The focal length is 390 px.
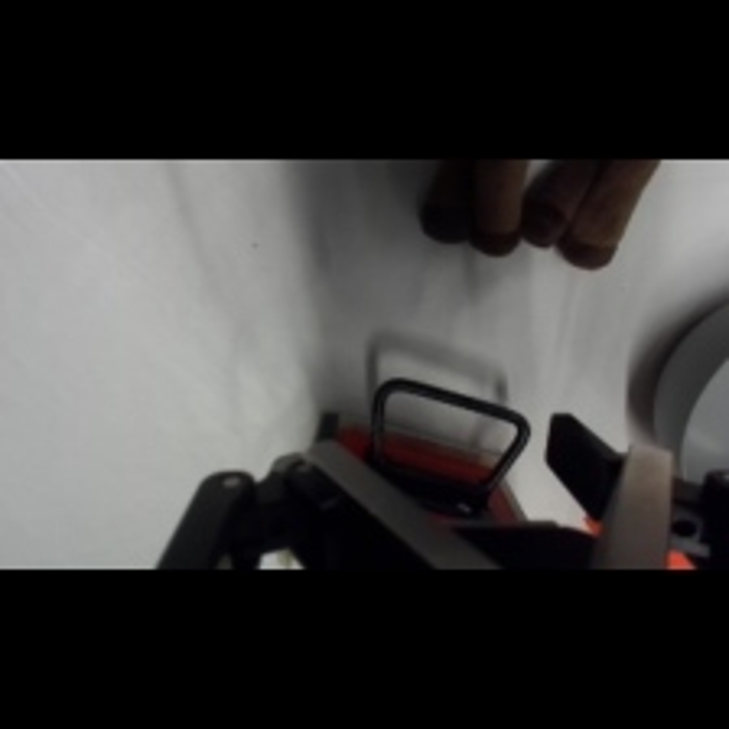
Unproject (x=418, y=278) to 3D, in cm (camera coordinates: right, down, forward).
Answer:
(3.5, -6.1, 26.5)

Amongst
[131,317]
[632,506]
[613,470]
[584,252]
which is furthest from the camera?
[131,317]

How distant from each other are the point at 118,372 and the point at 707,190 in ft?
1.35

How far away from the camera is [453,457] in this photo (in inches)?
11.76

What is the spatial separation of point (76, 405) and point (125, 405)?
3.6 cm

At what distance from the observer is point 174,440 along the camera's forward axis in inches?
12.10

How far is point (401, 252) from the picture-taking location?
0.847 feet

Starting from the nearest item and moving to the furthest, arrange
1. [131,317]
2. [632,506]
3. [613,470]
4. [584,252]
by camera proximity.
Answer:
[632,506]
[613,470]
[584,252]
[131,317]

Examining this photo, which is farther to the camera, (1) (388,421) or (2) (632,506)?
(1) (388,421)

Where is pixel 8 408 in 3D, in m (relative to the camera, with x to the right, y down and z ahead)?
(-0.267, 0.029, 0.294)

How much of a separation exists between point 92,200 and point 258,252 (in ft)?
0.34

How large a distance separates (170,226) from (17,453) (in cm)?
22.5

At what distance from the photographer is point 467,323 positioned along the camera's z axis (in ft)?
0.91

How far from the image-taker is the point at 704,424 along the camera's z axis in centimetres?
30.3

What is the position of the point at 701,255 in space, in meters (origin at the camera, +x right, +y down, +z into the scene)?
(0.223, -0.076, 0.261)

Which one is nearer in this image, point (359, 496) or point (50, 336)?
point (359, 496)

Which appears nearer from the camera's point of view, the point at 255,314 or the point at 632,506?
the point at 632,506

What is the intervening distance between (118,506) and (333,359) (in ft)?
0.74

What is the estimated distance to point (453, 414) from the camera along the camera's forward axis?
0.992 feet

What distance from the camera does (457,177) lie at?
22.6 centimetres

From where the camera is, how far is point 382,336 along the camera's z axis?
27.9 cm

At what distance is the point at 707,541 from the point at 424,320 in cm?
19.6

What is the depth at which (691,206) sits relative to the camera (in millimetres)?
250
